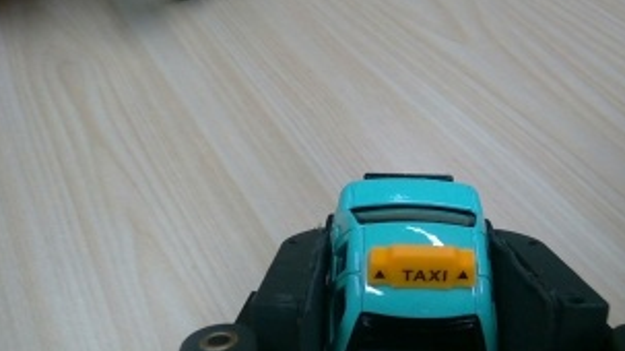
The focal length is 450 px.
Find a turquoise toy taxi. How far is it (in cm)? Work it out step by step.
Pixel: (411, 327)
Edge pixels: (331, 324), (496, 324)
Apparent size = 496 − 331 = 165 px
Real size ≈ 2.8 cm
Depth = focal length × real size ÷ apparent size = 450 × 2.8 ÷ 165 = 7.6 cm
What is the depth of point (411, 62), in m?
0.213
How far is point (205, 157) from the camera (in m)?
0.183
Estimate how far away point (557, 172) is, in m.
0.182
